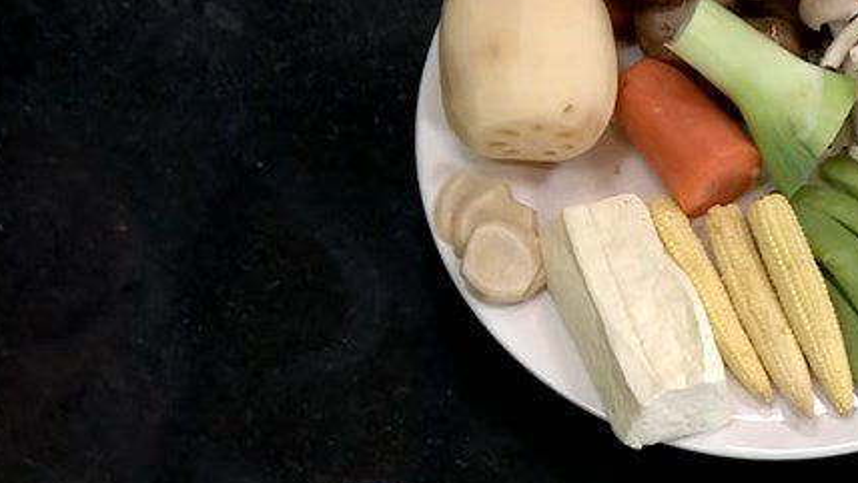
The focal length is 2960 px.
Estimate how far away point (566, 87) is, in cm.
114.7
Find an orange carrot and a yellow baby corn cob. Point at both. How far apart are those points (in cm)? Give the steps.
Orange carrot: at (684, 137), depth ≈ 117.8 cm
Yellow baby corn cob: at (802, 297), depth ≈ 115.2 cm
Difference in the image plane ≈ 7.9 cm
Depth difference = 117.8 - 115.2 = 2.6 cm
Straight-line distance = sqrt(difference in the image plane^2 + depth difference^2) = sqrt(7.9^2 + 2.6^2) = 8.3 cm
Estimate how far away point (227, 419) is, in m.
1.172
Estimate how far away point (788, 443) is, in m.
1.129
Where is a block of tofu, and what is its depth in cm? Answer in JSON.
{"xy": [634, 321], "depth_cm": 112.3}
